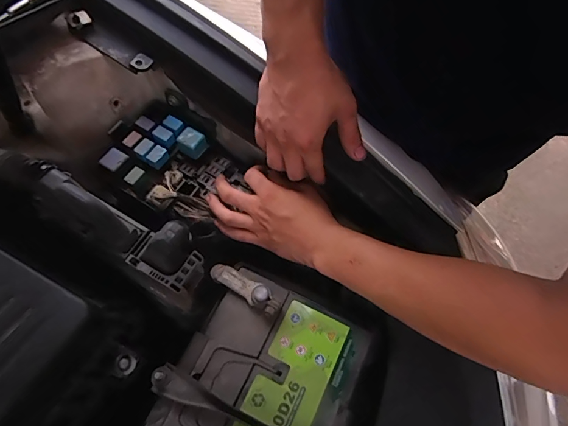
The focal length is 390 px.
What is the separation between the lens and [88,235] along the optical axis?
37.8 centimetres

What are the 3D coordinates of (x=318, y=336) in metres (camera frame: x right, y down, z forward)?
(0.037, 0.131, 0.419)

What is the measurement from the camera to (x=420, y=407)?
38.6 cm

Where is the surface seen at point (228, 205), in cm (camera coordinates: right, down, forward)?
(-6.5, -0.9, 46.3)

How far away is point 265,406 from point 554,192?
1.345 metres

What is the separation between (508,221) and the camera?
1.408 m

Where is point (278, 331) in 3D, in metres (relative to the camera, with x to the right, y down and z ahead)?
(-0.006, 0.126, 0.419)

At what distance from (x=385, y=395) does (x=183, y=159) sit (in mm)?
362

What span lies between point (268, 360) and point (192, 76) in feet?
1.116

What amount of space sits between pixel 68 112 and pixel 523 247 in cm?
136.8

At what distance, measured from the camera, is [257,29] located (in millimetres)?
1793

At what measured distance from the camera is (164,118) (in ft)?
1.639

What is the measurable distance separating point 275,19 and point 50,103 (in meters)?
0.264

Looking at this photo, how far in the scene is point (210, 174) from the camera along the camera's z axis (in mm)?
511

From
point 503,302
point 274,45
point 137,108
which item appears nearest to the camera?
point 503,302

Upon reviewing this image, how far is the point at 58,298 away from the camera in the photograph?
1.108ft

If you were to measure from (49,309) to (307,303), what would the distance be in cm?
24.7

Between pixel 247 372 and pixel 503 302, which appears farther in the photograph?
pixel 247 372

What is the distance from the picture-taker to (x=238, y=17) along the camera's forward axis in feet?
5.873

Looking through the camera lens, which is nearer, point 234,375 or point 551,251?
point 234,375

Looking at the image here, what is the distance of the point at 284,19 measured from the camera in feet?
1.109

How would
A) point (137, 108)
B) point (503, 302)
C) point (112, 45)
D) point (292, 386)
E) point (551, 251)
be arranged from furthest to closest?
point (551, 251)
point (137, 108)
point (112, 45)
point (292, 386)
point (503, 302)

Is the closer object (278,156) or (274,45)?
(274,45)
